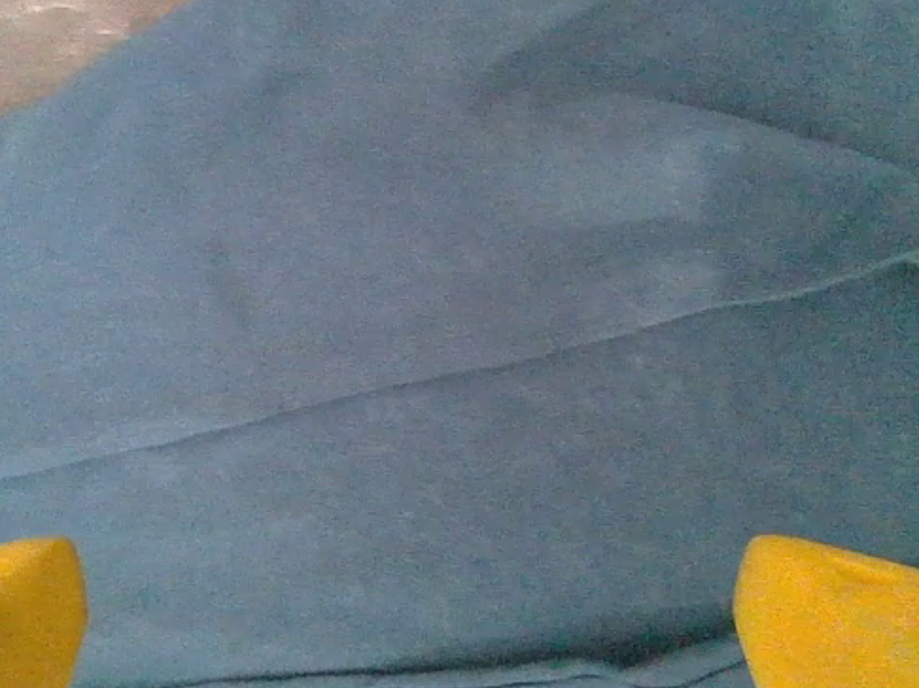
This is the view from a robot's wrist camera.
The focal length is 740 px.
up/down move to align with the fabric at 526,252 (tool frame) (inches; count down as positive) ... -0.5
